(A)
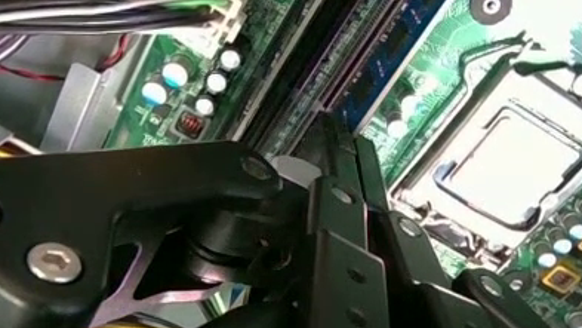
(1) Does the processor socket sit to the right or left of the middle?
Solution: right
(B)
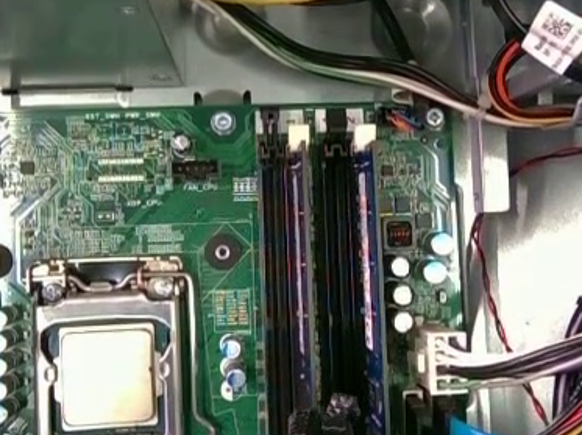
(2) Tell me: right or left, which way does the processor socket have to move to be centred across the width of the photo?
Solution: right
